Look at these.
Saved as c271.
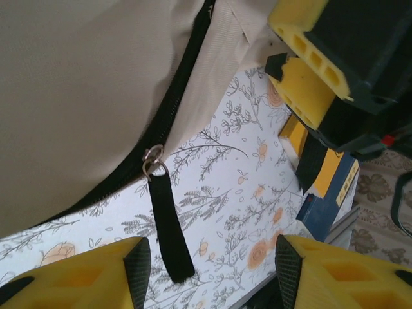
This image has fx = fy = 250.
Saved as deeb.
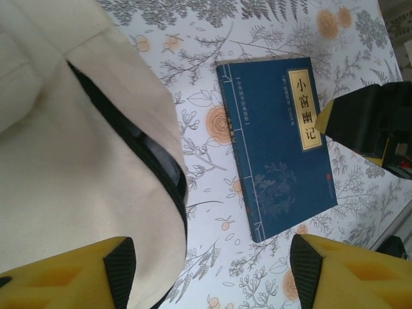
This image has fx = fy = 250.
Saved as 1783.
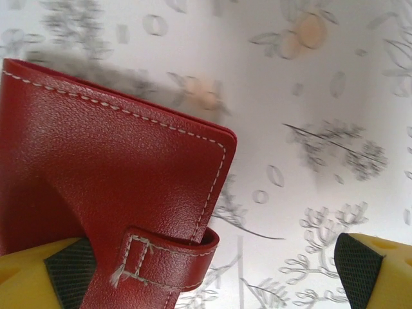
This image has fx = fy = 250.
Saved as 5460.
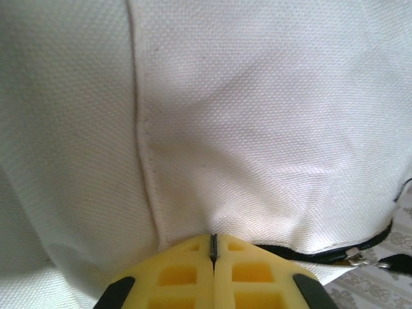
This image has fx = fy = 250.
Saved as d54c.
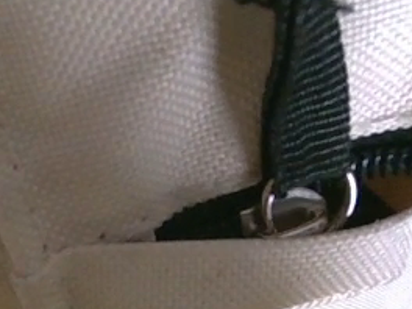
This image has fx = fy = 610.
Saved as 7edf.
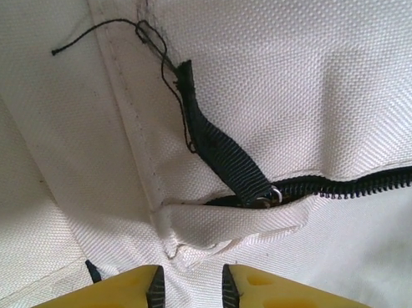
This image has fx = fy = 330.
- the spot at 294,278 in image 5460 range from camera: 6 centimeters
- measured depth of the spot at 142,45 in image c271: 14 centimeters
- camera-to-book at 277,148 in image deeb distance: 27 centimeters
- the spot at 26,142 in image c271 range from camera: 12 centimeters
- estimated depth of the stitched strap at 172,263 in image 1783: 9 centimeters
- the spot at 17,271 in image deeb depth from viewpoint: 7 centimeters
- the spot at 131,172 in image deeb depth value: 18 centimeters
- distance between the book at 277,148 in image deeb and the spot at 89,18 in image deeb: 21 centimeters
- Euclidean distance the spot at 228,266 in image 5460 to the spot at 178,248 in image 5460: 2 centimeters
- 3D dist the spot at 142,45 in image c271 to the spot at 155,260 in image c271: 16 centimeters
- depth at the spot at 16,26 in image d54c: 7 centimeters
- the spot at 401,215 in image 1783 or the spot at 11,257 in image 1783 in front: the spot at 11,257 in image 1783
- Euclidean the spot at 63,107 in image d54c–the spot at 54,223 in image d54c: 2 centimeters
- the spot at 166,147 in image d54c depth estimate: 8 centimeters
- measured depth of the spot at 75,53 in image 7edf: 9 centimeters
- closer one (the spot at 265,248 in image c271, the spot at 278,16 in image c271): the spot at 278,16 in image c271
